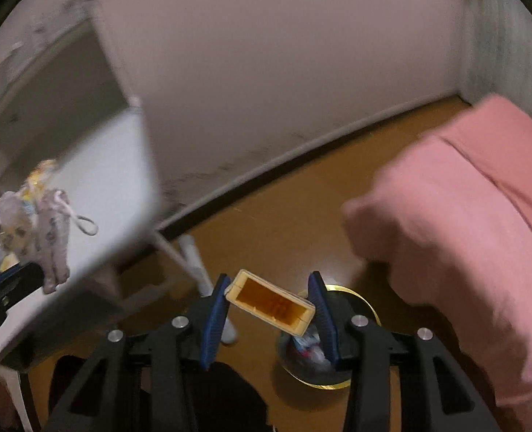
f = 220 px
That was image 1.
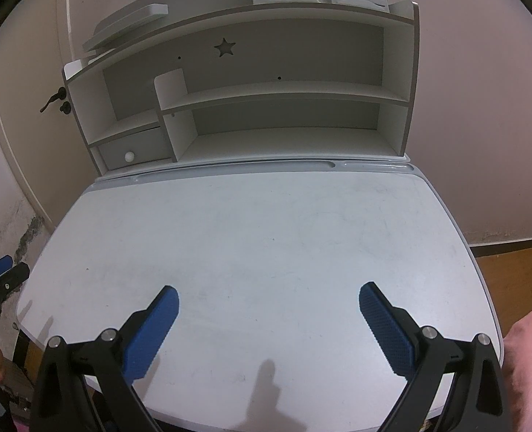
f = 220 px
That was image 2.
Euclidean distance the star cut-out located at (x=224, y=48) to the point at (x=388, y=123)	16.4 in.
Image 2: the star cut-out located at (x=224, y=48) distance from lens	15.9 in.
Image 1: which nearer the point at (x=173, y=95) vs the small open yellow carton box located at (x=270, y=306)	The small open yellow carton box located at (x=270, y=306).
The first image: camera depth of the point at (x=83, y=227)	7.2 in.
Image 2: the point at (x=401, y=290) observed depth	7.8 in.
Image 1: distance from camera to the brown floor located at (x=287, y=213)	37.4 in.
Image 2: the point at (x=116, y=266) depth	10.3 in.
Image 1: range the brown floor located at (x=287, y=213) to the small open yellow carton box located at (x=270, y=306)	34.0 in.
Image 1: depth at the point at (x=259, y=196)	40.7 in.
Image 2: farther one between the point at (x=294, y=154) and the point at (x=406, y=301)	The point at (x=294, y=154).
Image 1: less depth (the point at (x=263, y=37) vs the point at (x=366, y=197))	The point at (x=366, y=197).
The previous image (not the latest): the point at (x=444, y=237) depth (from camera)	12.0 in.
